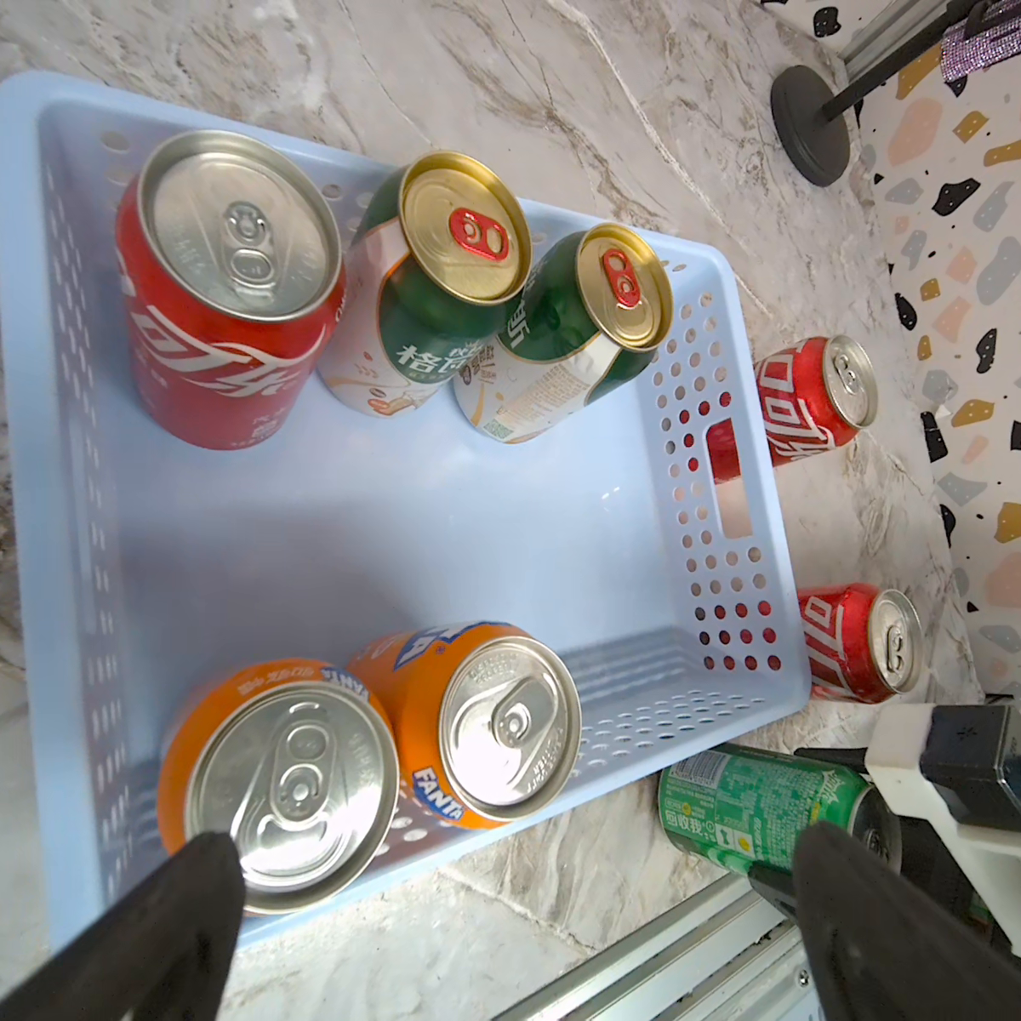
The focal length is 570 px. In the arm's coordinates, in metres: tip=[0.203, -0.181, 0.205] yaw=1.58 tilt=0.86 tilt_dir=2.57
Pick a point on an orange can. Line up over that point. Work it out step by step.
Orange can: pixel (477, 689)
Spot straight below the gripper: (367, 782)
Gap right in the picture ~ 0.033 m
Gap up in the picture ~ 0.023 m
Picture right, in the arm's axes = (cos(yaw), sin(yaw)) = (cos(1.58), sin(1.58)) = (-0.009, 1.000)
Picture up, in the arm's axes = (-sin(yaw), cos(yaw)) = (-1.000, -0.009)
Move = gap right * picture right + gap up * picture up = 0.033 * (-0.009, 1.000) + 0.023 * (-1.000, -0.009) = (-0.023, 0.033) m
New position = tip + move = (0.203, -0.181) + (-0.023, 0.033) = (0.180, -0.148) m
Length of the move = sqrt((-0.023)**2 + 0.033**2) = 0.040 m
Lined up to begin with (within 0.02 m)? 0.040 >= 0.02, so no
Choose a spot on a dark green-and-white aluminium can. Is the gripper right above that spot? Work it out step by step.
Dark green-and-white aluminium can: pixel (590, 313)
Spot straight below the gripper: (367, 782)
Gap right in the picture ~ 0.078 m
Gap up in the picture ~ 0.157 m
Picture right, in the arm's axes = (cos(yaw), sin(yaw)) = (cos(1.58), sin(1.58)) = (-0.009, 1.000)
Picture up, in the arm's axes = (-sin(yaw), cos(yaw)) = (-1.000, -0.009)
Move = gap right * picture right + gap up * picture up = 0.078 * (-0.009, 1.000) + 0.157 * (-1.000, -0.009) = (-0.158, 0.077) m
New position = tip + move = (0.203, -0.181) + (-0.158, 0.077) = (0.045, -0.104) m
Length of the move = sqrt((-0.158)**2 + 0.077**2) = 0.176 m
Lined up (within 0.02 m)? 0.176 >= 0.02, so no
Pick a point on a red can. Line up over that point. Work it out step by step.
Red can: pixel (228, 231)
Spot straight below the gripper: (367, 782)
Gap right in the picture ~ -0.049 m
Gap up in the picture ~ 0.142 m
Picture right, in the arm's axes = (cos(yaw), sin(yaw)) = (cos(1.58), sin(1.58)) = (-0.009, 1.000)
Picture up, in the arm's axes = (-sin(yaw), cos(yaw)) = (-1.000, -0.009)
Move = gap right * picture right + gap up * picture up = -0.049 * (-0.009, 1.000) + 0.142 * (-1.000, -0.009) = (-0.142, -0.050) m
New position = tip + move = (0.203, -0.181) + (-0.142, -0.050) = (0.061, -0.231) m
Length of the move = sqrt((-0.142)**2 + (-0.050)**2) = 0.151 m
Lined up to begin with (within 0.02 m)? 0.151 >= 0.02, so no
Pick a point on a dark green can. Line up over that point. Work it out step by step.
Dark green can: pixel (738, 799)
Spot straight below the gripper: (367, 782)
Gap right in the picture ~ 0.216 m
Gap up in the picture ~ -0.034 m
Picture right, in the arm's axes = (cos(yaw), sin(yaw)) = (cos(1.58), sin(1.58)) = (-0.009, 1.000)
Picture up, in the arm's axes = (-sin(yaw), cos(yaw)) = (-1.000, -0.009)
Move = gap right * picture right + gap up * picture up = 0.216 * (-0.009, 1.000) + (-0.034) * (-1.000, -0.009) = (0.032, 0.216) m
New position = tip + move = (0.203, -0.181) + (0.032, 0.216) = (0.235, 0.035) m
Length of the move = sqrt(0.032**2 + 0.216**2) = 0.218 m
Lined up to begin with (within 0.02 m)? 0.218 >= 0.02, so no
